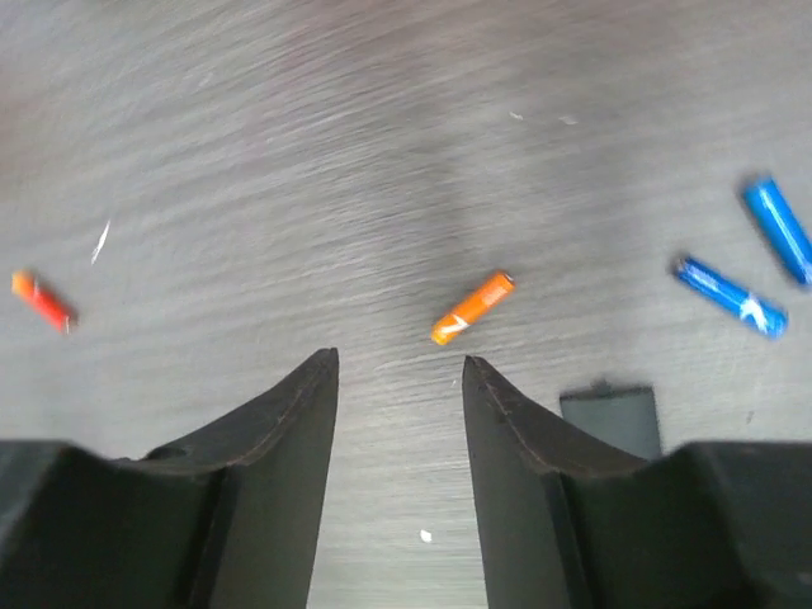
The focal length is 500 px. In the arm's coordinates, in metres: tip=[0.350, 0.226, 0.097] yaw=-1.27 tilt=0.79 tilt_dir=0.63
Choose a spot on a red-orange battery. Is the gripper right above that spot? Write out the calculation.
Red-orange battery: at (27, 286)
Where the gripper would land: (455, 322)
Offset right in the picture ~ -0.254 m
Offset up in the picture ~ 0.009 m
Picture right, in the arm's axes = (cos(yaw), sin(yaw)) = (cos(-1.27), sin(-1.27)) = (0.296, -0.955)
Picture up, in the arm's axes = (-sin(yaw), cos(yaw)) = (0.955, 0.296)
Move = offset right * picture right + offset up * picture up = -0.254 * (0.296, -0.955) + 0.009 * (0.955, 0.296) = (-0.067, 0.245) m
New position = tip + move = (0.350, 0.226) + (-0.067, 0.245) = (0.283, 0.471) m
Length of the move = sqrt((-0.067)**2 + 0.245**2) = 0.254 m
Lined up (within 0.02 m)? 0.254 >= 0.02, so no
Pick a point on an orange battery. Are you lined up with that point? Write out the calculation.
Orange battery: at (500, 284)
Where the gripper would land: (455, 322)
Offset right in the picture ~ 0.019 m
Offset up in the picture ~ 0.018 m
Picture right, in the arm's axes = (cos(yaw), sin(yaw)) = (cos(-1.27), sin(-1.27)) = (0.296, -0.955)
Picture up, in the arm's axes = (-sin(yaw), cos(yaw)) = (0.955, 0.296)
Move = offset right * picture right + offset up * picture up = 0.019 * (0.296, -0.955) + 0.018 * (0.955, 0.296) = (0.023, -0.013) m
New position = tip + move = (0.350, 0.226) + (0.023, -0.013) = (0.373, 0.213) m
Length of the move = sqrt(0.023**2 + (-0.013)**2) = 0.026 m
Lined up (within 0.02 m)? 0.026 >= 0.02, so no
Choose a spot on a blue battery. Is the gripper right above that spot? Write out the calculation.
Blue battery: at (756, 311)
Where the gripper would land: (455, 322)
Offset right in the picture ~ 0.116 m
Offset up in the picture ~ 0.011 m
Picture right, in the arm's axes = (cos(yaw), sin(yaw)) = (cos(-1.27), sin(-1.27)) = (0.296, -0.955)
Picture up, in the arm's axes = (-sin(yaw), cos(yaw)) = (0.955, 0.296)
Move = offset right * picture right + offset up * picture up = 0.116 * (0.296, -0.955) + 0.011 * (0.955, 0.296) = (0.045, -0.108) m
New position = tip + move = (0.350, 0.226) + (0.045, -0.108) = (0.395, 0.118) m
Length of the move = sqrt(0.045**2 + (-0.108)**2) = 0.117 m
Lined up (within 0.02 m)? 0.117 >= 0.02, so no
